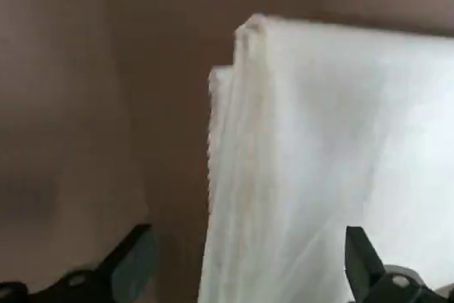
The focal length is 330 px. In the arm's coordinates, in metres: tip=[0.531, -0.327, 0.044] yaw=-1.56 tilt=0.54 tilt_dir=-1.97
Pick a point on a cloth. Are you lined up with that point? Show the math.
Cloth: pixel (336, 171)
Where the gripper would land: (224, 195)
Gap right in the picture ≈ 0.074 m
Gap up in the picture ≈ -0.001 m
Picture right, in the arm's axes = (cos(yaw), sin(yaw)) = (cos(-1.56), sin(-1.56)) = (0.011, -1.000)
Picture up, in the arm's axes = (-sin(yaw), cos(yaw)) = (1.000, 0.011)
Move = gap right · picture right + gap up · picture up = 0.074 · (0.011, -1.000) + (-0.001) · (1.000, 0.011) = (0.000, -0.074) m
Target = tip + move = (0.531, -0.327) + (0.000, -0.074) = (0.531, -0.401) m
Length of the move = √(0.000² + (-0.074)²) = 0.074 m
Lined up (within 0.02 m)? 0.074 ≥ 0.02, so no
